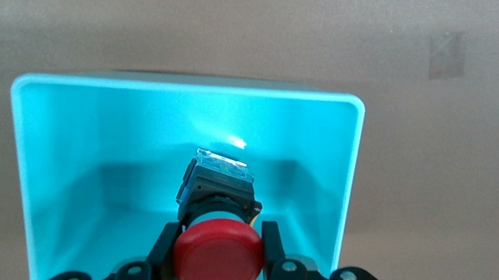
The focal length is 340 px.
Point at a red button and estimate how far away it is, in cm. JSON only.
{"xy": [219, 256], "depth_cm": 12.8}
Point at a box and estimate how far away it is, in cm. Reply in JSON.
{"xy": [59, 154], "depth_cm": 15.8}
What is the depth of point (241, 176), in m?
0.181
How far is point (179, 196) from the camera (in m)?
0.170
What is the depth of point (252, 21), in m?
0.195
